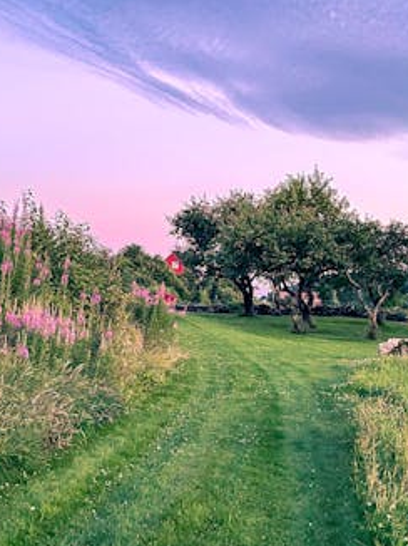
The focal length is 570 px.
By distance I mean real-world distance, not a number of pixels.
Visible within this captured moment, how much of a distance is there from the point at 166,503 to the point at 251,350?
11956 mm

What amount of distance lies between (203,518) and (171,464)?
4.40 feet

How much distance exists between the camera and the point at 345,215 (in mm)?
30777

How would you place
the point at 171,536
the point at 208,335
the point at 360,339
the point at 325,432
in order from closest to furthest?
the point at 171,536
the point at 325,432
the point at 208,335
the point at 360,339

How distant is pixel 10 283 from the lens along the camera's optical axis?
8.92 m

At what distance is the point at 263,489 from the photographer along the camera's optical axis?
5.65 metres

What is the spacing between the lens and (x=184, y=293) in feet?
135

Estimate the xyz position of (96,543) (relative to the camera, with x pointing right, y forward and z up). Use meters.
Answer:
(-0.84, 4.30, -2.11)

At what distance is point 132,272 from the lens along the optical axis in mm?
13773

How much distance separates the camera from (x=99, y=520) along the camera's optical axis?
15.4 feet

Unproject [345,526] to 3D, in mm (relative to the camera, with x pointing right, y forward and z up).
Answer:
(1214, 4855, -2191)

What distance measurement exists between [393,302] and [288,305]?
9494 millimetres

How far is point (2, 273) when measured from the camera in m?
8.71

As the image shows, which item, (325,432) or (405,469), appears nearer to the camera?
(405,469)

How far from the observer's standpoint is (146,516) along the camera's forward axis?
15.7ft

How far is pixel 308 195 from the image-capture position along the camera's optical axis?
39.2 meters

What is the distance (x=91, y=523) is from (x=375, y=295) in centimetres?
2786

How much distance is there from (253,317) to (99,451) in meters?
29.3

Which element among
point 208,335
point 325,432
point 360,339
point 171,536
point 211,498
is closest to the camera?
point 171,536

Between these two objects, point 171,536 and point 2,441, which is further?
point 2,441

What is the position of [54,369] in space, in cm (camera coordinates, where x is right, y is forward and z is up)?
(-202, 750, -130)

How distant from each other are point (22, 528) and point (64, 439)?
6.11 feet

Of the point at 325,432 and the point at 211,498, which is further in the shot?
the point at 325,432
